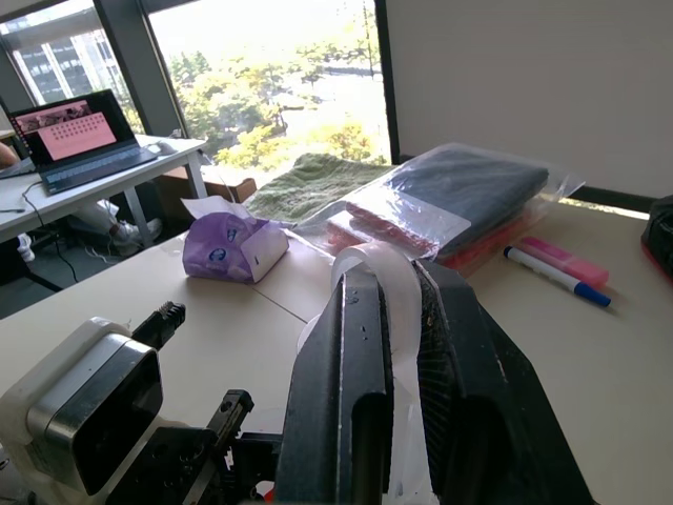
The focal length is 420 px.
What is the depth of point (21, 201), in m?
1.17
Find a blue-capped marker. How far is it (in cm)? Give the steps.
Position in the image: (573, 284)
Opposite edges: (505, 248), (609, 303)
Apparent size = √((609 - 505)² + (303 - 248)²) = 118 px
Actual size ≈ 12.3 cm
Depth = focal length × actual size / apparent size = 420 × 12.3 / 118 = 43.8 cm
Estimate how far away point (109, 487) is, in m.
0.14
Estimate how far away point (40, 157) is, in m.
1.28
